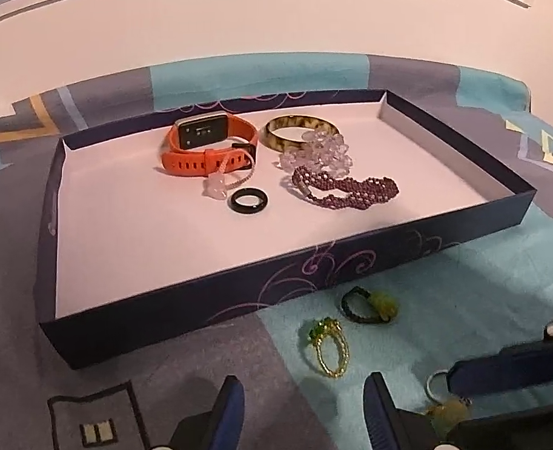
Looking at this photo, is the surface at column 43, row 216 or the surface at column 153, row 211 farther from where the picture was taken?
(A) the surface at column 43, row 216
(B) the surface at column 153, row 211
Answer: B
Looking at this photo, is the surface at column 50, row 128 or the surface at column 364, row 238 farther from where the picture was taken?
(A) the surface at column 50, row 128
(B) the surface at column 364, row 238
Answer: A
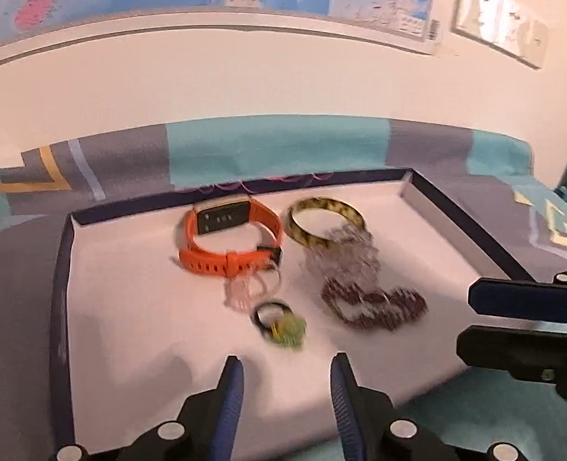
Looking at this photo, is the surface at column 365, row 208 or the surface at column 427, row 280 farther from where the picture was taken?
(A) the surface at column 427, row 280
(B) the surface at column 365, row 208
Answer: B
Looking at this photo, is the surface at column 114, row 224 or the surface at column 55, row 320 farther from where the picture was taken?
(A) the surface at column 55, row 320
(B) the surface at column 114, row 224
Answer: B
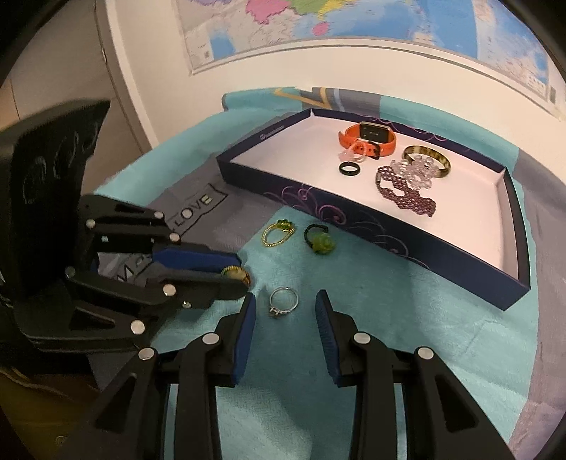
Looking at this photo, is the surface at column 430, row 297 or the surface at column 281, row 105 farther from where the picture was taken?
(A) the surface at column 281, row 105
(B) the surface at column 430, row 297
Answer: A
Looking at this photo, is the surface at column 205, row 121 or the surface at column 134, row 179 farther from where the picture was taken?
(A) the surface at column 205, row 121
(B) the surface at column 134, row 179
Answer: A
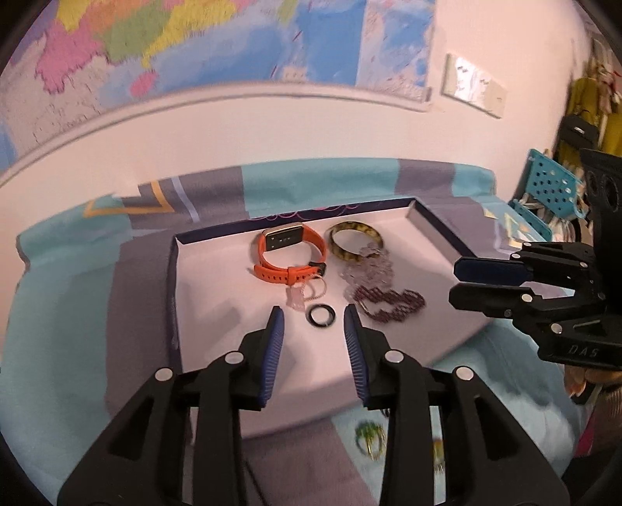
Looking at this photo, is the surface at column 234, row 358 or the surface at column 421, row 210 farther from where the picture was taken?
(A) the surface at column 421, row 210
(B) the surface at column 234, row 358
Answer: A
Looking at this photo, is the surface at column 243, row 395 or the surface at column 351, row 448 farther from where the picture was taken?
(A) the surface at column 243, row 395
(B) the surface at column 351, row 448
Answer: B
